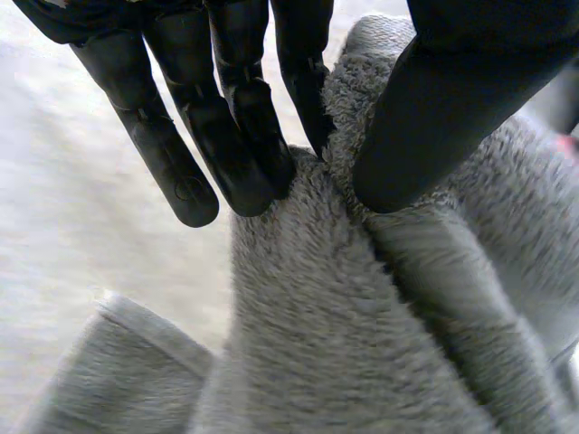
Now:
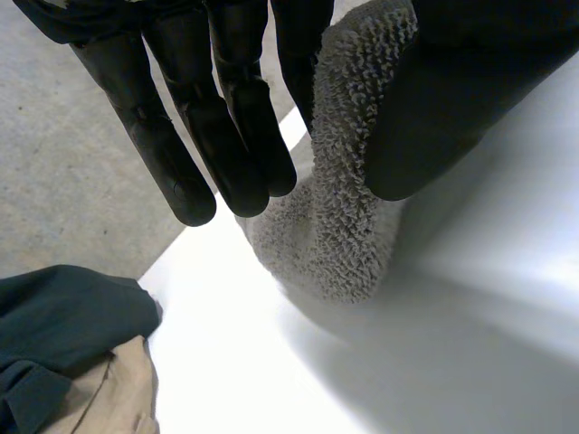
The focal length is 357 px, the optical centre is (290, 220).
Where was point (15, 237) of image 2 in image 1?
out of view
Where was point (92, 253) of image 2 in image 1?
out of view
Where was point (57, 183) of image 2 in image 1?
[35, 398]
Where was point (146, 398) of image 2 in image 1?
out of view
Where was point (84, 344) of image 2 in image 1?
out of view
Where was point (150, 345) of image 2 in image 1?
out of view
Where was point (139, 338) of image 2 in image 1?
out of view
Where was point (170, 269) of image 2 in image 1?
out of view
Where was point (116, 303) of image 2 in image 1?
out of view
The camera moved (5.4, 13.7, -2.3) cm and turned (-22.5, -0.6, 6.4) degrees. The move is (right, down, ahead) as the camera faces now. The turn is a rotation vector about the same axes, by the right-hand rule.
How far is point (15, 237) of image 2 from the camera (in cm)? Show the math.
Match in image 1: out of view, so can't triangulate
Depth by eye ≈ 56.3 cm
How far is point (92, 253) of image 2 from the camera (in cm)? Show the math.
Match in image 1: out of view, so can't triangulate
Depth by eye ≈ 61.3 cm
